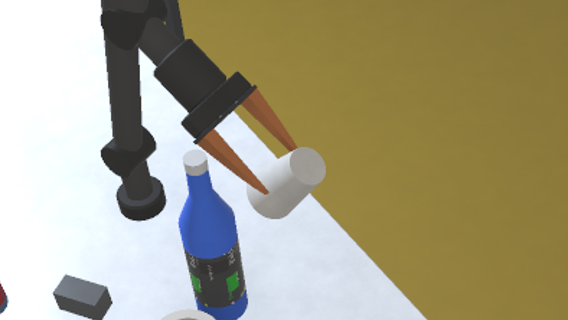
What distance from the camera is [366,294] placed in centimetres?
127.4

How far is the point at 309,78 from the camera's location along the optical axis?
2.932m

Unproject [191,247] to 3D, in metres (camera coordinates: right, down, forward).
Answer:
(-0.123, 0.116, 1.139)

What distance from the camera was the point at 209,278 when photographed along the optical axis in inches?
46.29

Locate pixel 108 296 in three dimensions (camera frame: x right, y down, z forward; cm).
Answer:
(-26.2, 20.4, 127.2)

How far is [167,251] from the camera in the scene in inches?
53.38

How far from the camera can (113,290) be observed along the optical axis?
1.306m

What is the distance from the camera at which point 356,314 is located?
49.17 inches

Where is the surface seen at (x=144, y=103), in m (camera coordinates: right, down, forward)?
(-0.263, -0.108, 1.625)

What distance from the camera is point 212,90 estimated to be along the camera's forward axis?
43.70 inches

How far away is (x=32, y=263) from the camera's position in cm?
135.5

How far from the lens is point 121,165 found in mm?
1318
